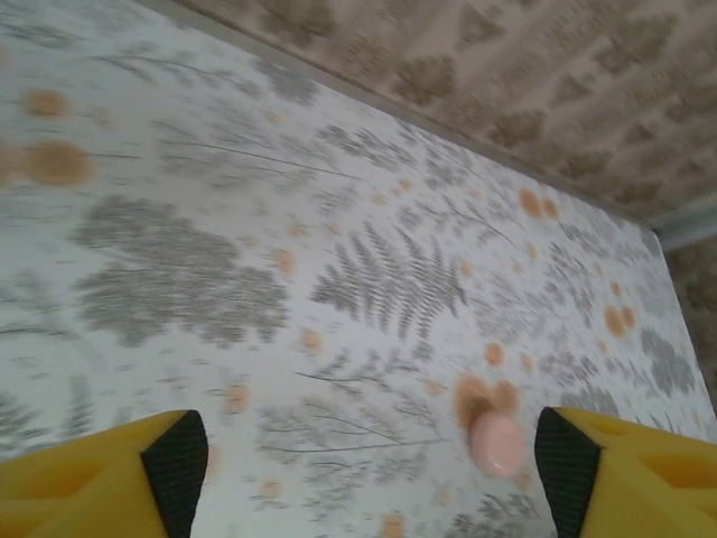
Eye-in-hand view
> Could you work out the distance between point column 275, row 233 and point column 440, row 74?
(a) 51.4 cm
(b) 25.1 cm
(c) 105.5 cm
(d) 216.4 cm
(b)
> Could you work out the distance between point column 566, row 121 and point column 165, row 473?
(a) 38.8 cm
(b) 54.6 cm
(b)
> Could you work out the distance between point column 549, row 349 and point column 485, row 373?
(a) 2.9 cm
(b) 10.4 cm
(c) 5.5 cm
(b)
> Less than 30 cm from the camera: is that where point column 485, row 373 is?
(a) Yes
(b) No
(b)
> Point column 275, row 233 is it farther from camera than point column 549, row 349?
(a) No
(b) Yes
(a)
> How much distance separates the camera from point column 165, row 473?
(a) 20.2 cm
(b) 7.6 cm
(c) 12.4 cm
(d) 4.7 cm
(b)
